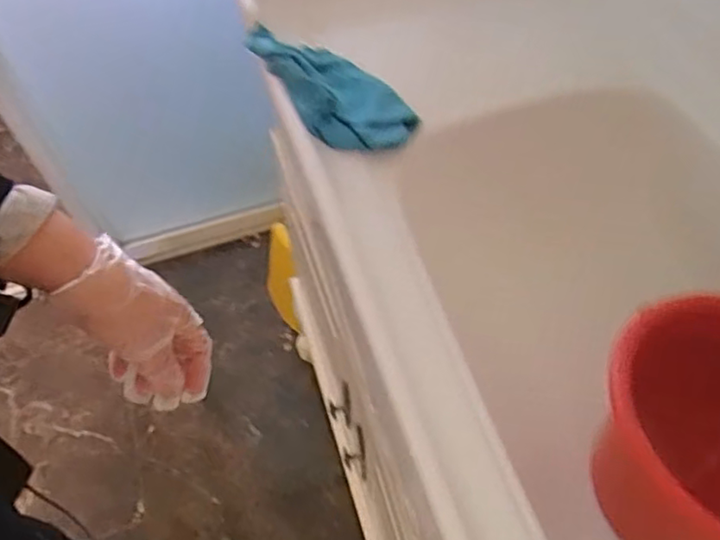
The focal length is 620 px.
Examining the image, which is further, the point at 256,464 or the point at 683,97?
the point at 256,464

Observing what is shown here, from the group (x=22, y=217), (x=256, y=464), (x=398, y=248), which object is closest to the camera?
(x=22, y=217)

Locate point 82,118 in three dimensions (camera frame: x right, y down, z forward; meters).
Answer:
(-0.553, -0.302, 1.232)

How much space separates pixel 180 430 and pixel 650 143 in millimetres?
1001

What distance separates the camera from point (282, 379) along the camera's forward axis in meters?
1.23

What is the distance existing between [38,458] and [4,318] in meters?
0.89

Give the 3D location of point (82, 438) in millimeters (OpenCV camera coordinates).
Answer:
(-541, 329, 1206)

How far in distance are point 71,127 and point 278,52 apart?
89.3 cm

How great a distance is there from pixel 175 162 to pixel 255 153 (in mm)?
182

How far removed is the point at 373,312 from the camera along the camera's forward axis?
41.2 cm

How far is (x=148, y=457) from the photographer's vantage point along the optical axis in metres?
1.18

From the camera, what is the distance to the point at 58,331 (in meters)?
1.32

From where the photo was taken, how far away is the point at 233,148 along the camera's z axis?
1.23 m

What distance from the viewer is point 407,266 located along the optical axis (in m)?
0.45

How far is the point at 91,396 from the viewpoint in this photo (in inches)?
48.75

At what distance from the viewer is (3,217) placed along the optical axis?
1.295 ft

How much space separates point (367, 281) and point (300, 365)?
83.3cm

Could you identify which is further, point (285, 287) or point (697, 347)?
point (285, 287)

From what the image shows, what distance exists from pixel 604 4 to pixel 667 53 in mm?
86

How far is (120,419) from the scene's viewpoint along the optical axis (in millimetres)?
1220

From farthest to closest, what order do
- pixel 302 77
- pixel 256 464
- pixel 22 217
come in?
1. pixel 256 464
2. pixel 302 77
3. pixel 22 217

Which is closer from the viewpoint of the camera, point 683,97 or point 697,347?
point 697,347

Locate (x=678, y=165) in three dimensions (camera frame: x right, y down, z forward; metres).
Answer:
(0.260, -0.086, 0.505)
